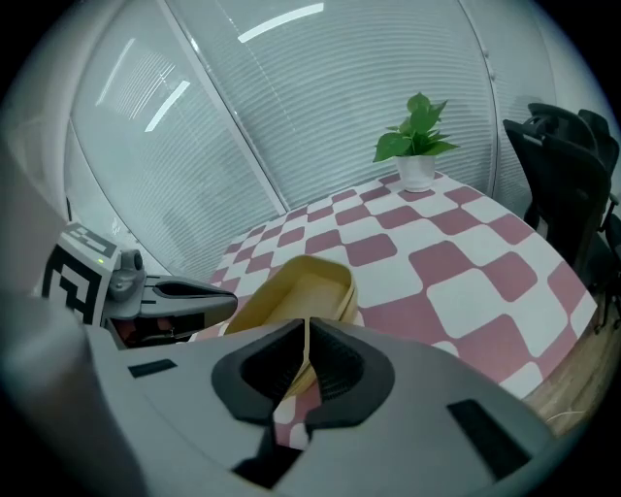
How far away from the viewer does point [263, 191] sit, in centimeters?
53.7 cm.
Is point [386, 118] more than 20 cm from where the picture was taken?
Yes.
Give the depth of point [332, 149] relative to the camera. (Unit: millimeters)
442 mm.
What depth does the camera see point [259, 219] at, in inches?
24.1 in.
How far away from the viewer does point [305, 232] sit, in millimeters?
388 mm.
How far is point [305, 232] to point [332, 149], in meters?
0.311 m.
